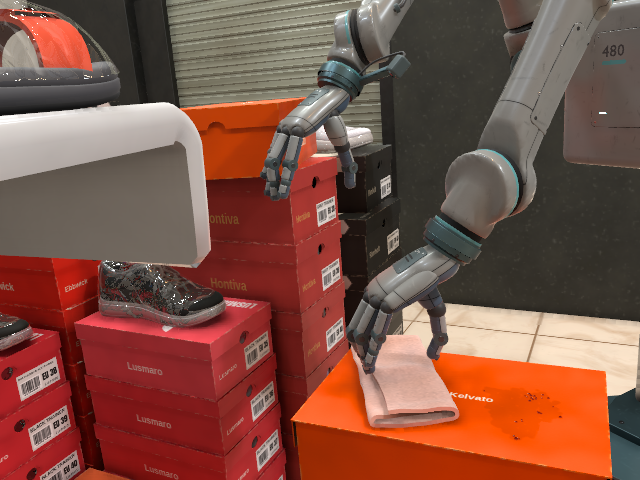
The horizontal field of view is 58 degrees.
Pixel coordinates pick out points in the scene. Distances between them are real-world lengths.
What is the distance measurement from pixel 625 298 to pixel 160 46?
2073mm

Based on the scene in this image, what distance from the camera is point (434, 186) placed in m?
2.048

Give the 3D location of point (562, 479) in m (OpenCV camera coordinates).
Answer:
(0.218, 0.215, 0.523)

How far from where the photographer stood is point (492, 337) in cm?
183.9

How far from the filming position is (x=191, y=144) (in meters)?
0.415

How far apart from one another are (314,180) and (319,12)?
1239mm

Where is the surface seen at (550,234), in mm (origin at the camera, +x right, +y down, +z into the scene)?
(758, -18, 1917)

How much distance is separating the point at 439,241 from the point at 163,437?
2.264ft

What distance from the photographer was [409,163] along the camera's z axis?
2067 millimetres

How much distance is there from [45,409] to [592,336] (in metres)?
1.524

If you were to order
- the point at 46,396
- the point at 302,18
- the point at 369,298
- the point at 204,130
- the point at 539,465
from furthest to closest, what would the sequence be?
the point at 302,18
the point at 46,396
the point at 204,130
the point at 369,298
the point at 539,465

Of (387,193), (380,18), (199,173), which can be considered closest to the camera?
(199,173)

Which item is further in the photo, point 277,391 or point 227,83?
point 227,83

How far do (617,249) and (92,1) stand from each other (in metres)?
2.335

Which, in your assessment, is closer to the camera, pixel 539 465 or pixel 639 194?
pixel 539 465

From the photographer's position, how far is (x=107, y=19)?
2.555 metres

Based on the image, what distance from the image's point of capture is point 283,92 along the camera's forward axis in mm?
2364

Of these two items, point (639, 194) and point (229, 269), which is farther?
point (639, 194)

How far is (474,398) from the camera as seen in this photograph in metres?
0.641

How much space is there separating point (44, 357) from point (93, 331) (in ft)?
0.352

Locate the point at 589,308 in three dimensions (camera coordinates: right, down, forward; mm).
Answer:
(889, 226, 1924)

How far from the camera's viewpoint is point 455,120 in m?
1.957

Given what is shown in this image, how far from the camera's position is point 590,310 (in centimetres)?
192.4
